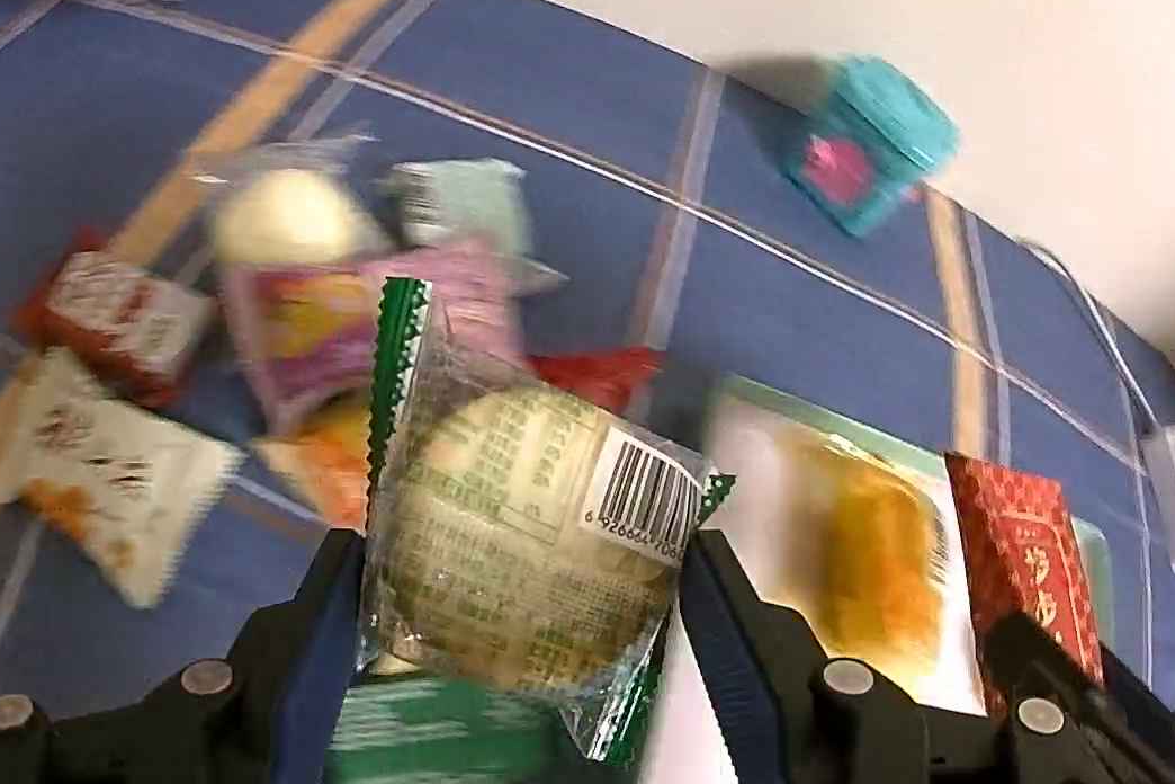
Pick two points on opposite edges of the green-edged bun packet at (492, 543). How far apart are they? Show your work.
Actual size ~ 5.0 cm
Edges: (429, 668), (568, 394)
Size in the image = sqrt((568 - 429)**2 + (668 - 394)**2) = 307 px
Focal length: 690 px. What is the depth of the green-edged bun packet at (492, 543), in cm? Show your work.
Distance from the camera = focal length * actual size / size in the image = 690 * 5.0 / 307 = 11.2 cm
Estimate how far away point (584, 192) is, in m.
0.344
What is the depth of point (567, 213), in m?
0.334
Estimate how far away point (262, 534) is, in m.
0.229
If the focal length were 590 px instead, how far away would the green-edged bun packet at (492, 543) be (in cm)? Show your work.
Distance from the camera = focal length * actual size / size in the image = 590 * 5.0 / 307 = 9.6 cm
